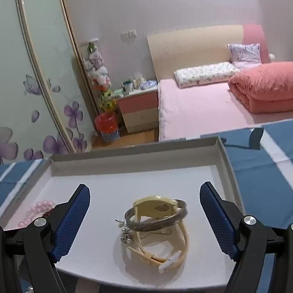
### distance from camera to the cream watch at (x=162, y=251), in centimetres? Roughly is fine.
About 16 centimetres

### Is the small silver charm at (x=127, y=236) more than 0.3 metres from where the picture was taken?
No

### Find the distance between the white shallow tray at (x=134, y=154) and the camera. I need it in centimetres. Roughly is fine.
About 29 centimetres

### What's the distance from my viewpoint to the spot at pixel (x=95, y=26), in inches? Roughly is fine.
About 68 inches

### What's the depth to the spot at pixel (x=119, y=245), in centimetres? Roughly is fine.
About 18 centimetres

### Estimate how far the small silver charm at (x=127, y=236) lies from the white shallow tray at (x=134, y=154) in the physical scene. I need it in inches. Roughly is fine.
About 6 inches

